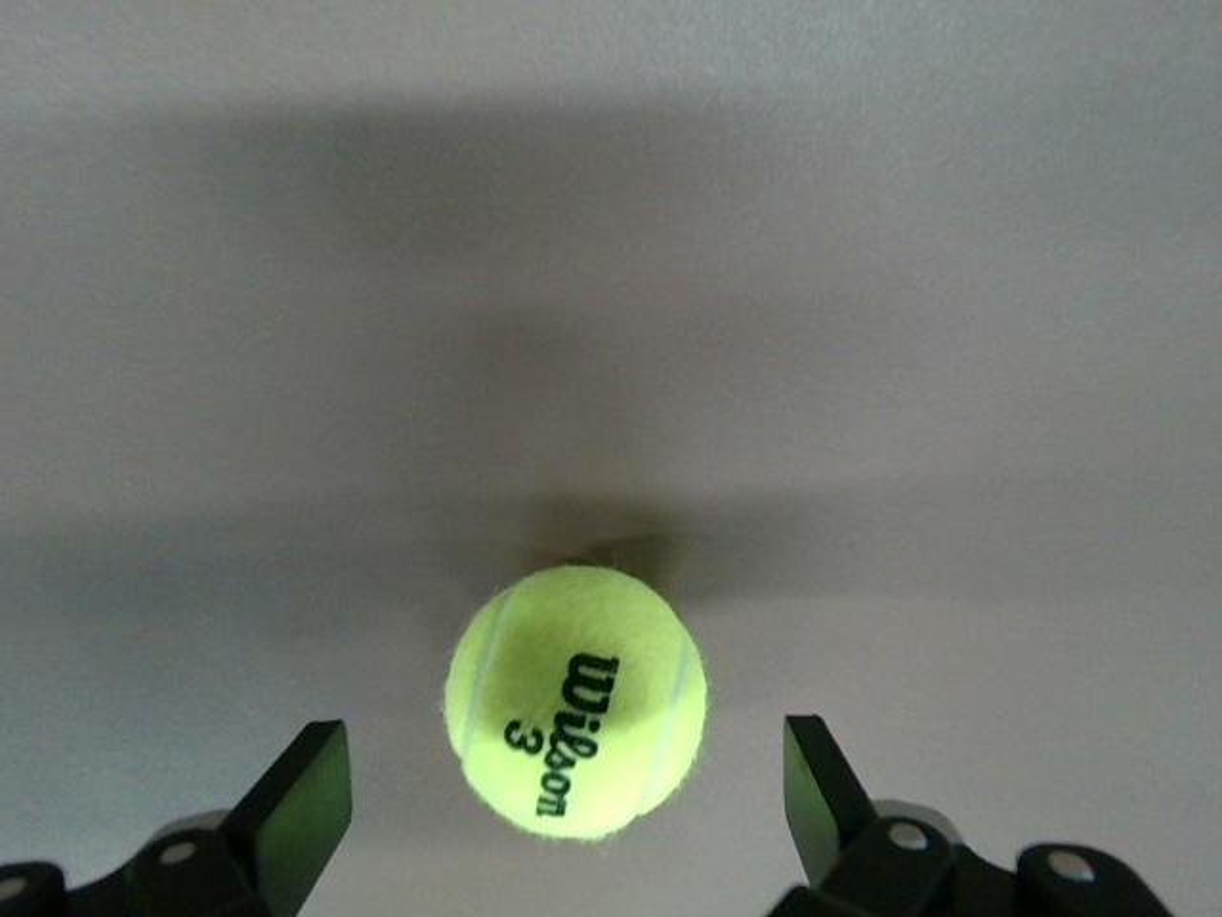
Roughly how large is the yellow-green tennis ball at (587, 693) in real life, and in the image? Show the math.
Actual span ≈ 6.4 cm
Edge pixels: (464, 771), (686, 632)
Apparent span = √((686 - 464)² + (771 - 632)²) = 262 px
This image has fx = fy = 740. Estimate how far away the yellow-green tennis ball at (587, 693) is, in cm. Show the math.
Distance from the camera = focal length × actual span / apparent span = 740 × 6.4 / 262 = 18.1 cm
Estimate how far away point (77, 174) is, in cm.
17.1
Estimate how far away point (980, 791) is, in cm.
25.7
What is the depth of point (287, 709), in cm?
24.4
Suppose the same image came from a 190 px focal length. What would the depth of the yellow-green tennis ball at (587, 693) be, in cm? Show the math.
Distance from the camera = focal length × actual span / apparent span = 190 × 6.4 / 262 = 4.6 cm
